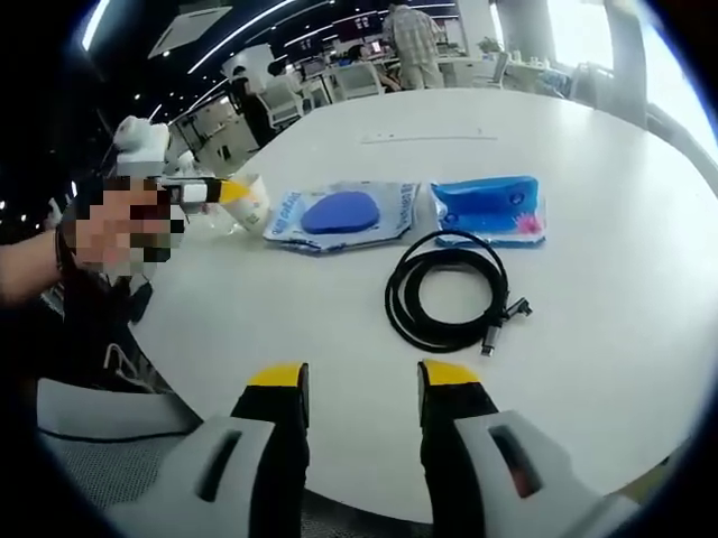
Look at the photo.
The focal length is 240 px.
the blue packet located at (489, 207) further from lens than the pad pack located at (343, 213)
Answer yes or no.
no
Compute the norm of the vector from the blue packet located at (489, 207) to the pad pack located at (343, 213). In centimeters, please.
about 18.0 centimeters
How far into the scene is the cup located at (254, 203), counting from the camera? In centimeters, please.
about 30.7 centimeters
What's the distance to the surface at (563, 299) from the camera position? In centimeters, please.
about 15.9 centimeters
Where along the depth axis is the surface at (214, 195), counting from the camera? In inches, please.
about 8.7 inches
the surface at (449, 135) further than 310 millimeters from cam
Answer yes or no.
yes
